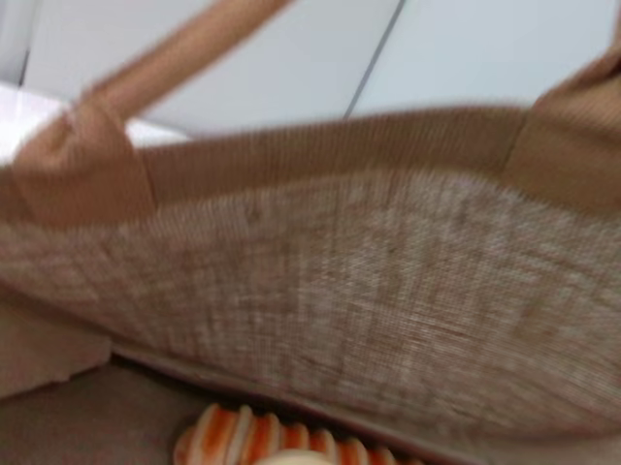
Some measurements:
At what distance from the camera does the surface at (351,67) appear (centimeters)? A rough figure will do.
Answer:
Approx. 80 cm.
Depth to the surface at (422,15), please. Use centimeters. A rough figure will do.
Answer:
Approx. 77 cm.
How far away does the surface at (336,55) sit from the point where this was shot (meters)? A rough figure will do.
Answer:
Approx. 0.80 m.
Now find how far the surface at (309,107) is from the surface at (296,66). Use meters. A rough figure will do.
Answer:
Approx. 0.06 m.
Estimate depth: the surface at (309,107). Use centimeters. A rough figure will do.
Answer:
Approx. 83 cm.
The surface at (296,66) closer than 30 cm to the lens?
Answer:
No.
